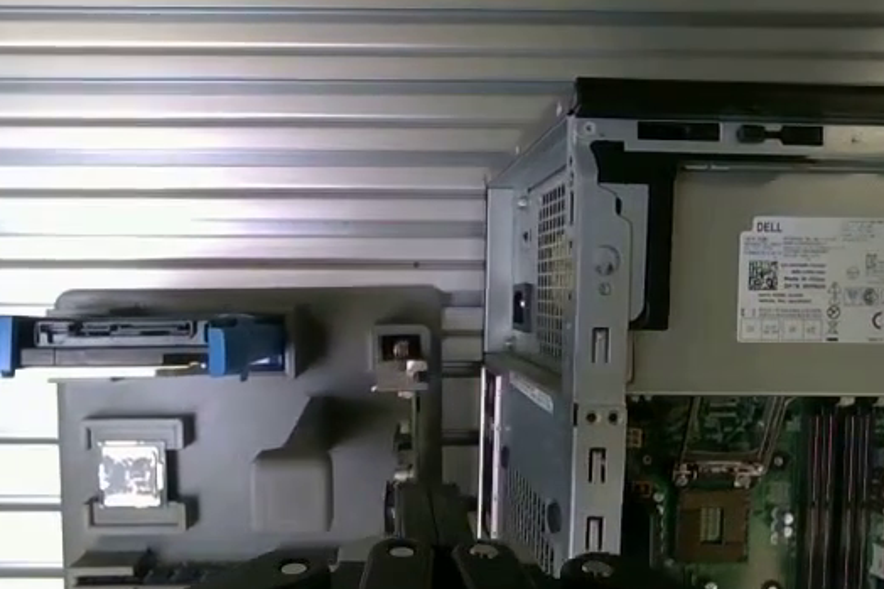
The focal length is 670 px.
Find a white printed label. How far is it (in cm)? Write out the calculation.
Position in the image: (824, 280)
Opposite edges: (828, 340), (829, 217)
Apparent span = √((829 - 828)² + (340 - 217)²) = 123 px
True span ≈ 4.2 cm
Depth = focal length × true span / apparent span = 670 × 4.2 / 123 = 22.9 cm
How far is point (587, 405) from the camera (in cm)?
21.0
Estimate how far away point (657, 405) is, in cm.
36.7
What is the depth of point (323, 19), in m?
0.370
